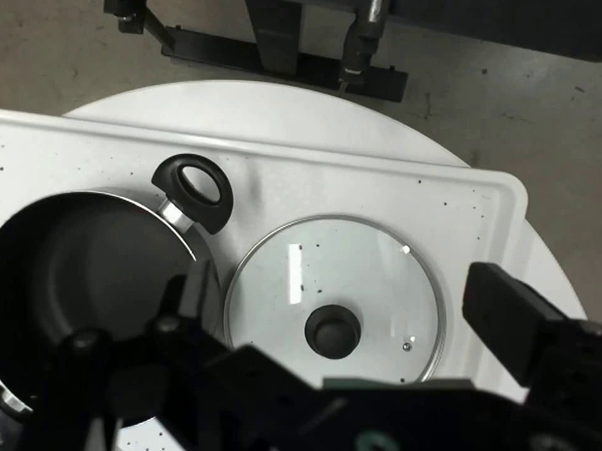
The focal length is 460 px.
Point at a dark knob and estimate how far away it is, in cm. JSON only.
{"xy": [331, 324], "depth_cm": 47.1}
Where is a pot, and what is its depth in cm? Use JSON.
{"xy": [82, 258], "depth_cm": 56.8}
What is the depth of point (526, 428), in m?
0.075
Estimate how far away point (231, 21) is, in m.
1.184
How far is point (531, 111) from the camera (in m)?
1.125
